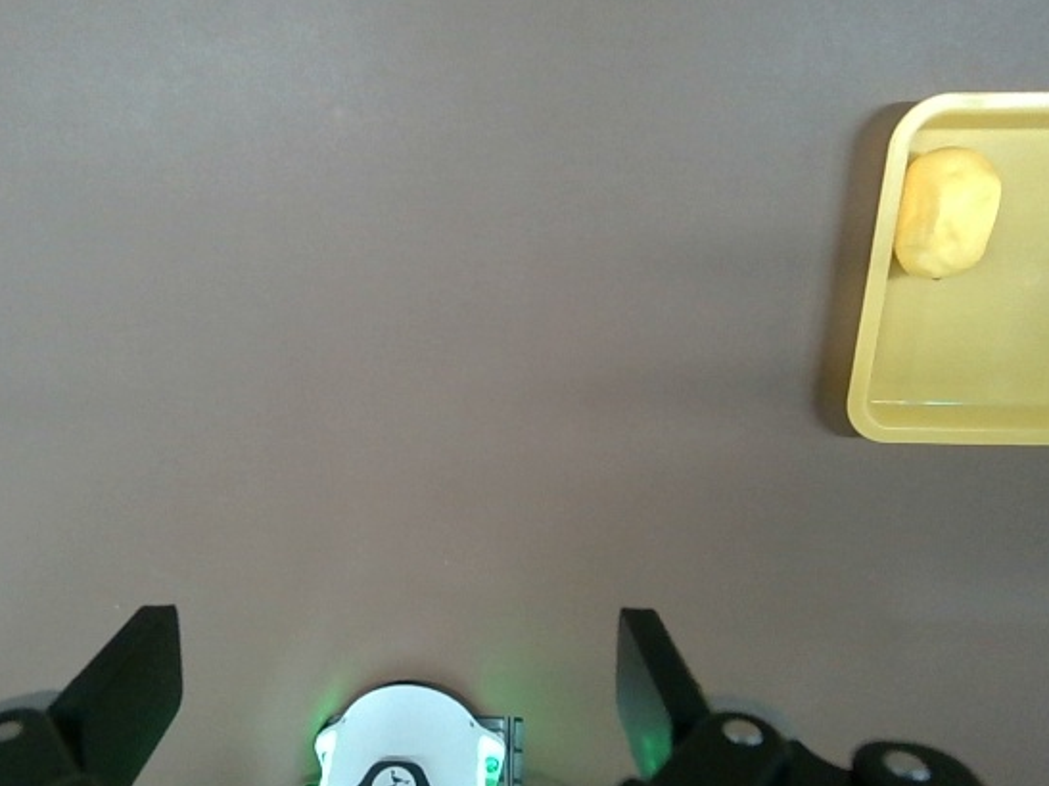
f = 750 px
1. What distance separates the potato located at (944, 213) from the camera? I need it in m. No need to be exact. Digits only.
0.52
